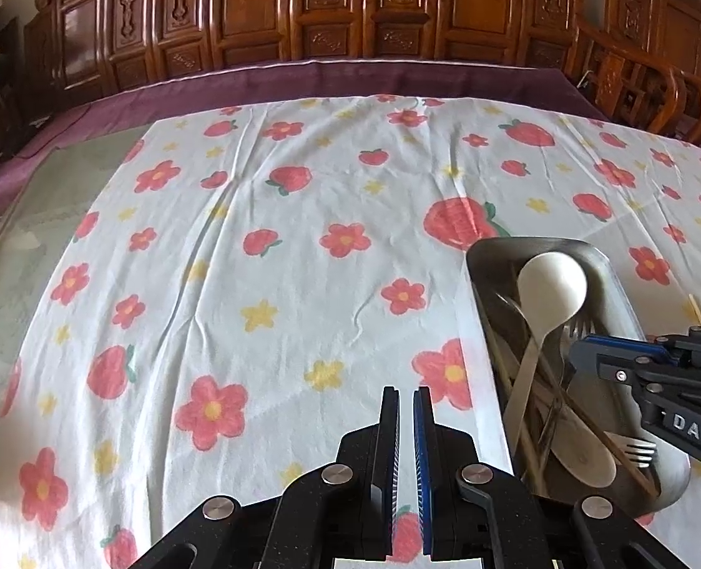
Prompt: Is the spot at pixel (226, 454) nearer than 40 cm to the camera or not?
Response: yes

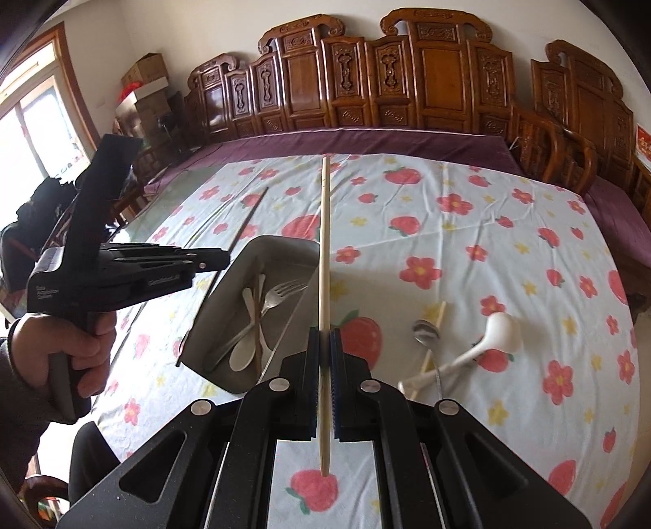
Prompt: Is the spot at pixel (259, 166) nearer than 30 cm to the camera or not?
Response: no

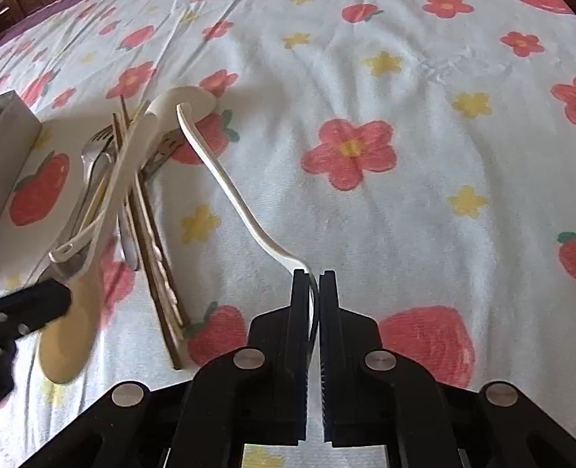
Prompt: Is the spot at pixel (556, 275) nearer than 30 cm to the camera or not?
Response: yes

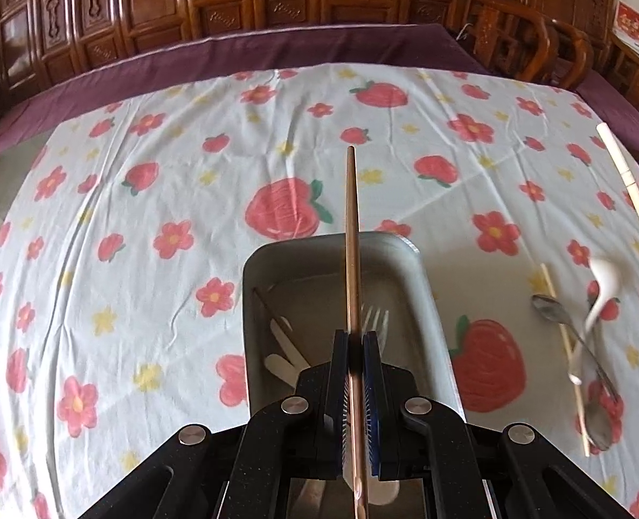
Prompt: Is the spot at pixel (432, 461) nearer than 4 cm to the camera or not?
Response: no

